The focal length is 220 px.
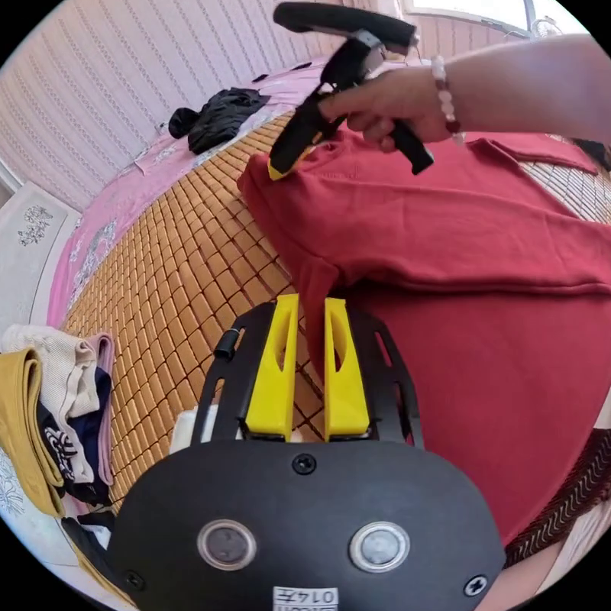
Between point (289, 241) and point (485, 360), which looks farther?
point (289, 241)

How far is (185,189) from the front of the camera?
1.299 ft

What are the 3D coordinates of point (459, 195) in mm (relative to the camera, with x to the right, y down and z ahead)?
(197, -139, 209)

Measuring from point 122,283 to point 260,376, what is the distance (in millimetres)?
449

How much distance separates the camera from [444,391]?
0.150m

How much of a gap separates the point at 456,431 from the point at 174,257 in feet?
1.364

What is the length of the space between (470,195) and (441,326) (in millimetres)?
188

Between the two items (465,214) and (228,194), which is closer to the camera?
(465,214)

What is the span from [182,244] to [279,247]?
0.194 metres

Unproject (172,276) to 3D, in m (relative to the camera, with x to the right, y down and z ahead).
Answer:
(-0.203, -0.043, 0.289)

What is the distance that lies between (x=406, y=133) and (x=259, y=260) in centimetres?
20.5

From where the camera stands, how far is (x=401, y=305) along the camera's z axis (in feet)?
0.620

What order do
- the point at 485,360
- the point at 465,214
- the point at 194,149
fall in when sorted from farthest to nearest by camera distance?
the point at 194,149 → the point at 465,214 → the point at 485,360

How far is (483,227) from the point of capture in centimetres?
18.7

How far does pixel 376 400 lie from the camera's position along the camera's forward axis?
0.226 ft

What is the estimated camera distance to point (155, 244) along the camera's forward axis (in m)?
0.346

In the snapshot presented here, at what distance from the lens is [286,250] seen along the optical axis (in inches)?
8.86

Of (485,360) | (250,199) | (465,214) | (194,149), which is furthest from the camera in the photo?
(194,149)

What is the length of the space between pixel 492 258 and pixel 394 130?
16.1cm

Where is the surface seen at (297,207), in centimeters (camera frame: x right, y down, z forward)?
(-1.0, -11.3, 23.3)

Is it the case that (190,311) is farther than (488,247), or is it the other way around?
(190,311)

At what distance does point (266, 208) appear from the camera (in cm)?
24.9

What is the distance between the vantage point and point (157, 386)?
8.97 inches
